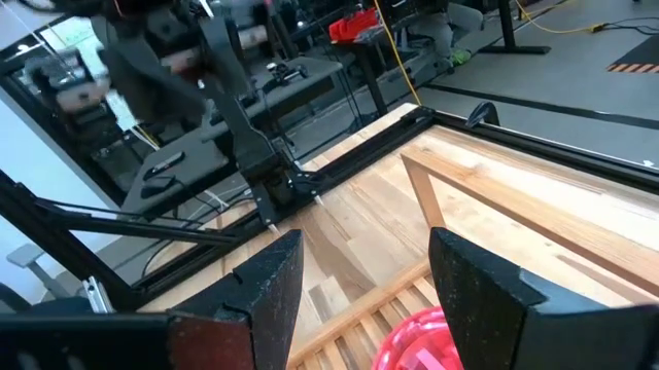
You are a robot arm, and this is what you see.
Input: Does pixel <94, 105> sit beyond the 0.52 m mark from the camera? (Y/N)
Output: N
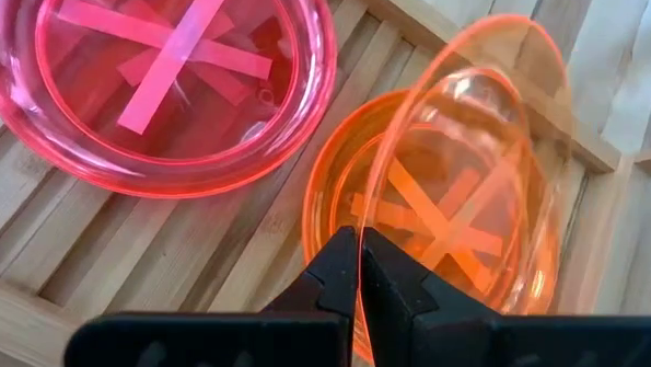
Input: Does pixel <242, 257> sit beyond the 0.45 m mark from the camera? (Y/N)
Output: N
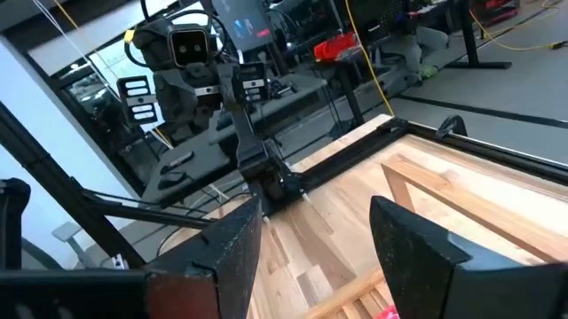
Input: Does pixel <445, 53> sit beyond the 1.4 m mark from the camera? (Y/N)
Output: Y
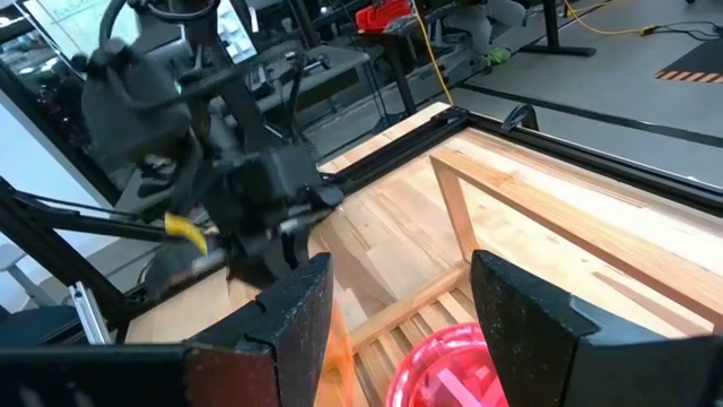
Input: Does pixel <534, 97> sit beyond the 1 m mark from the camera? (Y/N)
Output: Y
